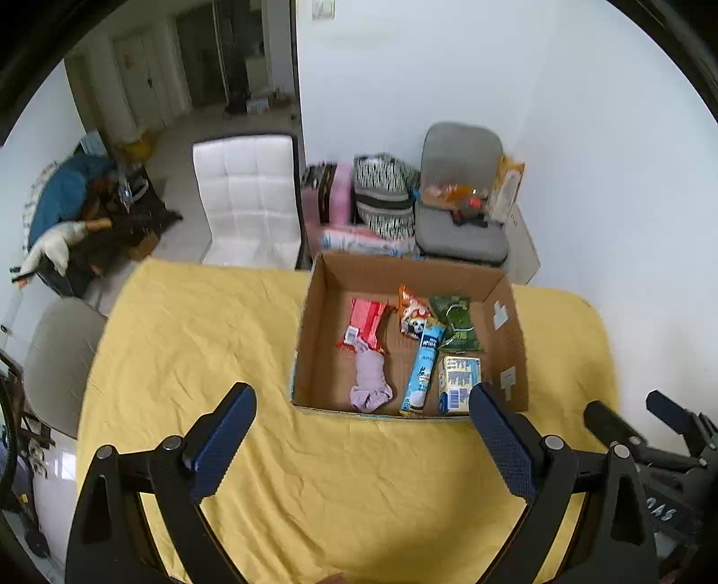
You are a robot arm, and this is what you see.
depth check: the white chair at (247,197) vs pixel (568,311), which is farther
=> white chair at (247,197)
